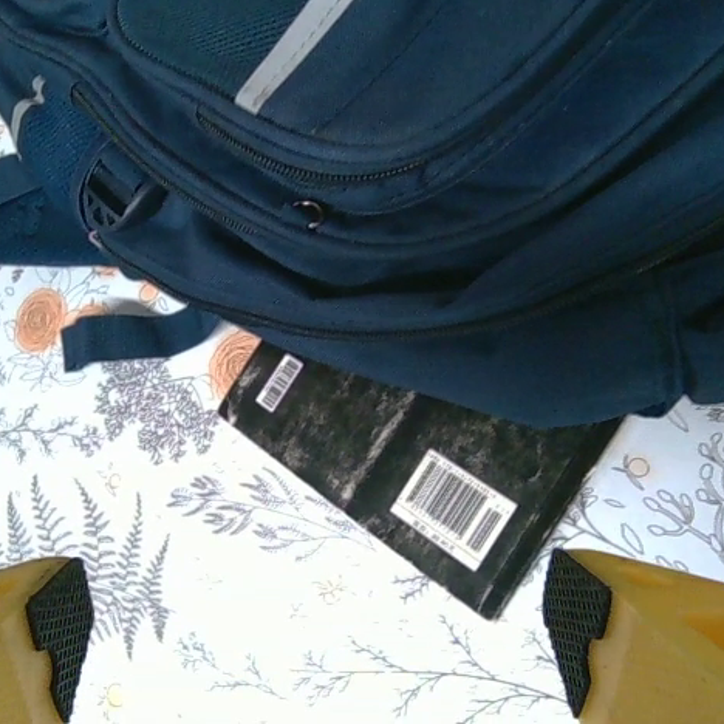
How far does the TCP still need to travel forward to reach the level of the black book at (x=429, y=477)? 122 mm
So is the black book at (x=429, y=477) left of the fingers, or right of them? Right
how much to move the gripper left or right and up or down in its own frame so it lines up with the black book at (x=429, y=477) Right 46 mm and down 71 mm
